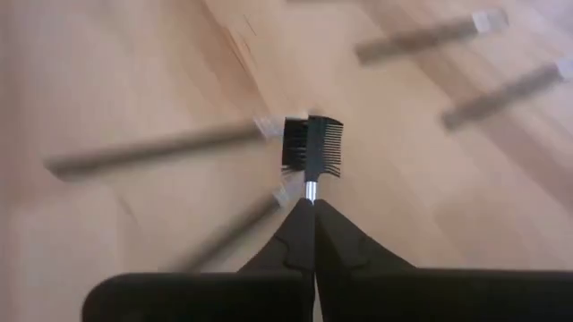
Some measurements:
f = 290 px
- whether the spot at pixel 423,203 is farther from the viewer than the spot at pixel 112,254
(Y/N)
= Y
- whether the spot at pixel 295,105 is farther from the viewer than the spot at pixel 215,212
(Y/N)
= Y
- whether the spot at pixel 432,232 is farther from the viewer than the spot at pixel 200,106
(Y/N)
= N
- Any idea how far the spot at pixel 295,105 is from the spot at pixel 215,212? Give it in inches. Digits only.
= 3.2
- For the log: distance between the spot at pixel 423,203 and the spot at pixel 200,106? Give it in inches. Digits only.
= 5.5
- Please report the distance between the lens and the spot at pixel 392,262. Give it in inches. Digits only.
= 2.5
